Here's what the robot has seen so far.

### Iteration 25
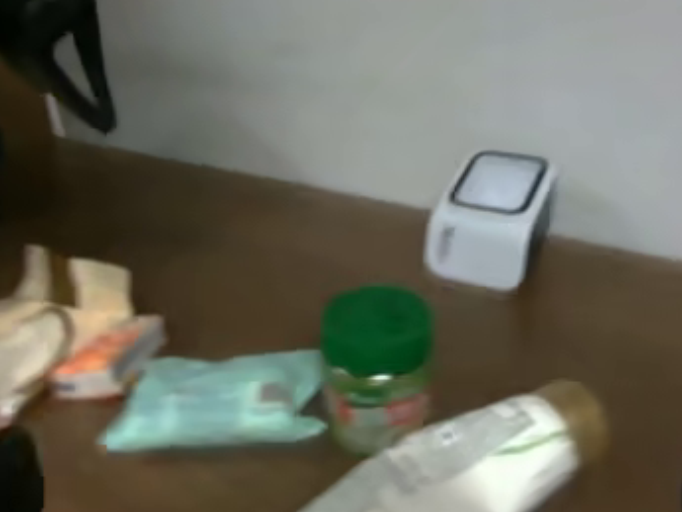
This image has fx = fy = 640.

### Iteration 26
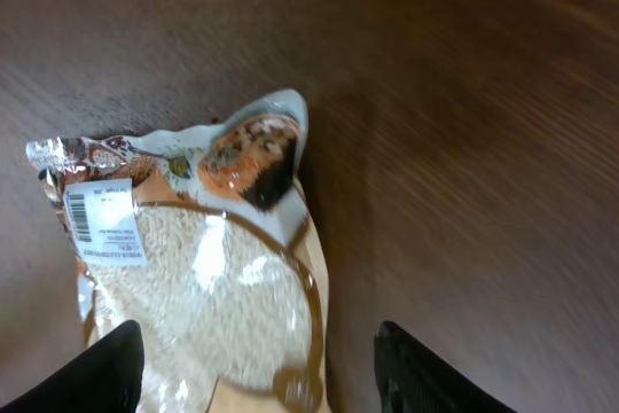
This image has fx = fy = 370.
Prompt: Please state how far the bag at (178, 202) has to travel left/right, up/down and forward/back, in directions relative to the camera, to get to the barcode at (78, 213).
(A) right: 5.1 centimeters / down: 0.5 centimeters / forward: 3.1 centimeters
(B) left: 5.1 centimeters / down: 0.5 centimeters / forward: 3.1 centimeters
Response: B

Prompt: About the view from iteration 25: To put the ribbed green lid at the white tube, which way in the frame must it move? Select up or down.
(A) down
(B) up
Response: A

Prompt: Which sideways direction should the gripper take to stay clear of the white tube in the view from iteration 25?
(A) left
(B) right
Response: A

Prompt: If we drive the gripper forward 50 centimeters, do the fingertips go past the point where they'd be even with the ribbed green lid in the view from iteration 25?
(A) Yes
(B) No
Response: A

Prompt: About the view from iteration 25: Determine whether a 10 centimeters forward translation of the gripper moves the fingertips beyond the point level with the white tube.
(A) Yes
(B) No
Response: B

